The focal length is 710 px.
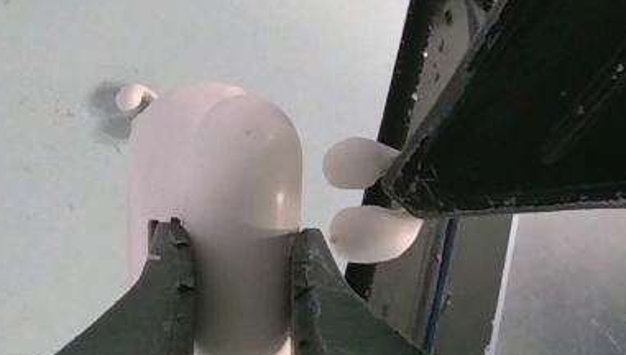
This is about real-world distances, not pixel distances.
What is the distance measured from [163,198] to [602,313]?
53.3 cm

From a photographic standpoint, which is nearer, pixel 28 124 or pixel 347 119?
pixel 28 124

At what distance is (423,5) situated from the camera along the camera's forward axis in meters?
0.489

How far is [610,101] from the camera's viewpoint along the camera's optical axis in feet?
0.421

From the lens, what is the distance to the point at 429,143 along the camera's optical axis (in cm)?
14.9

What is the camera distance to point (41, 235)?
1.006ft

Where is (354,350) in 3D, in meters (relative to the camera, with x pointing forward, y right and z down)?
(0.085, 0.005, 0.020)

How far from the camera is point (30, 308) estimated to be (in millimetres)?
302

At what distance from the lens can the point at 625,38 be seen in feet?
0.402

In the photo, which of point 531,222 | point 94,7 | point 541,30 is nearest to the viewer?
point 541,30

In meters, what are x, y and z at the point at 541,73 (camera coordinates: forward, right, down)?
(0.132, 0.042, -0.019)

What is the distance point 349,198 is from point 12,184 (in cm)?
19.9

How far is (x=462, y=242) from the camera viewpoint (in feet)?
1.590

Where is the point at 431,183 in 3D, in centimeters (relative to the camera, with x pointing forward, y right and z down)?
(15.2, 2.5, 0.1)

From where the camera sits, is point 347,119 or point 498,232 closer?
point 347,119

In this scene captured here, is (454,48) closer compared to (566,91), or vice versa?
(566,91)

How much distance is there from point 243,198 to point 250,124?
0.014 meters

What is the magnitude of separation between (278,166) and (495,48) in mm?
46

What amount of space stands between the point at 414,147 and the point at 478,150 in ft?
0.045

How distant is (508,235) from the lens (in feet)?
1.697

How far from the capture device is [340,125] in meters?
0.428

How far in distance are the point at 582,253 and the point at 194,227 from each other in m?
0.508

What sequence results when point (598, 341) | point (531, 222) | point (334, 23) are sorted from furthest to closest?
1. point (598, 341)
2. point (531, 222)
3. point (334, 23)
